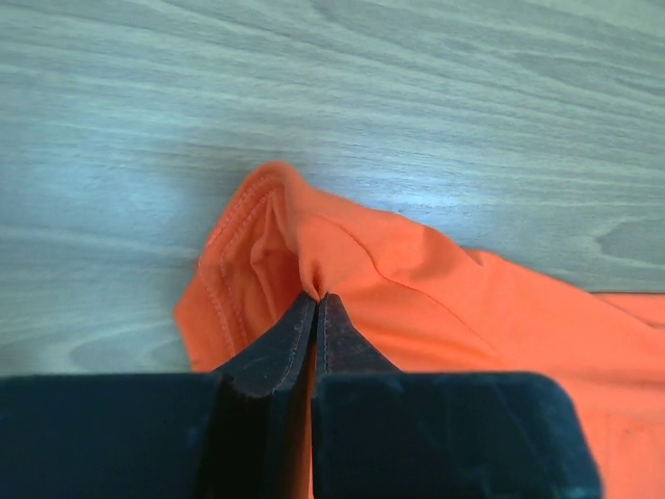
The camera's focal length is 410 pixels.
From the lens, the point at 319,217 is about 18.2cm away.
From the lens, the point at 361,227 is about 19.7cm away.
From the lens, the point at 387,149 is about 20.8cm away.
From the lens, the point at 500,272 is about 23.4cm away.
From the lens, the point at 16,119 is about 16.2cm away.
From the lens, the point at 233,331 is about 18.7cm away.
The segment joining the point at 319,217 and the point at 256,99 has a length of 6.2cm.
The real-world distance between the point at 361,227 and the point at 233,331 is approximately 7.7cm.
